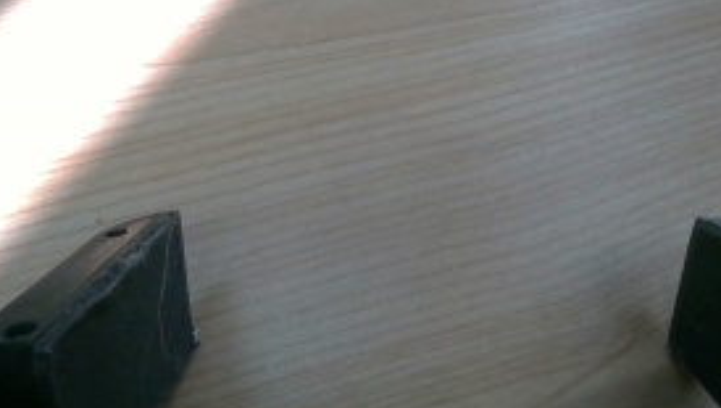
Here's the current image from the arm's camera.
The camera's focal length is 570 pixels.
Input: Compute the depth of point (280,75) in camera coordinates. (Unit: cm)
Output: 12.8 cm or so.
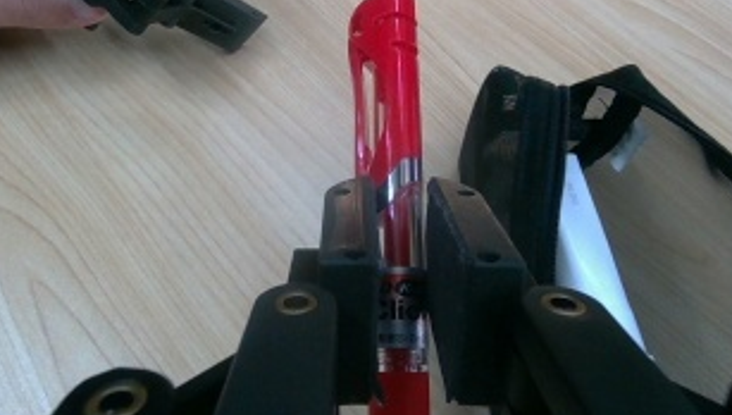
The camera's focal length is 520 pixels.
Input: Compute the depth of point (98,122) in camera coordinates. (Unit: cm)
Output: 22.5 cm or so.
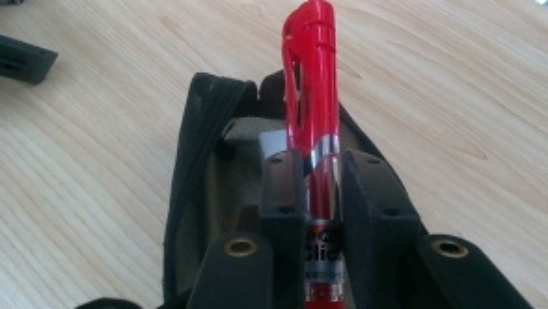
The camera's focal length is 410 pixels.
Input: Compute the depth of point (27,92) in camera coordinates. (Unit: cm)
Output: 26.1 cm or so.
